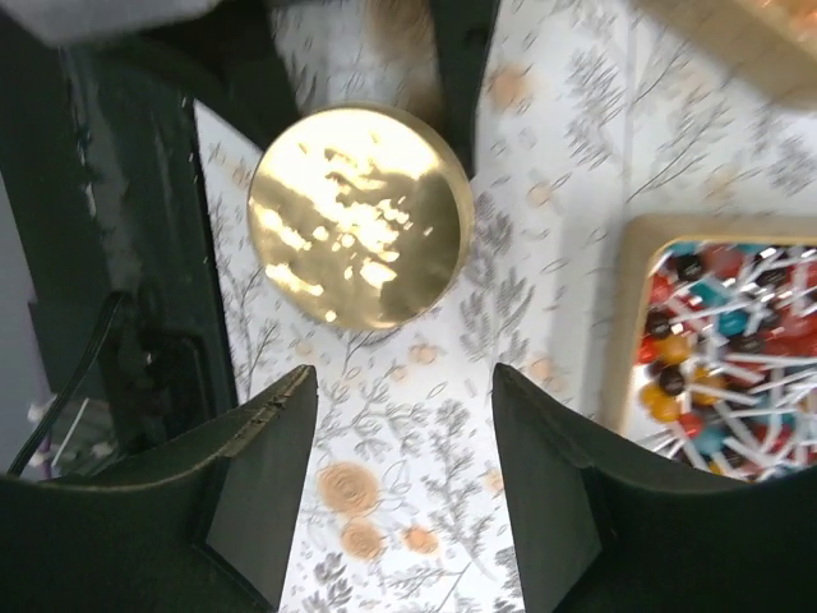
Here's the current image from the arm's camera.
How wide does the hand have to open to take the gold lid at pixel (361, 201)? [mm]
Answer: around 80 mm
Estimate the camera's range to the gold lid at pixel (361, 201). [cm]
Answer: around 17.7 cm
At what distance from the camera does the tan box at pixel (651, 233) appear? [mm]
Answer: around 196 mm
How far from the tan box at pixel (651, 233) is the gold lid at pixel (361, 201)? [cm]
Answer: around 11.4 cm
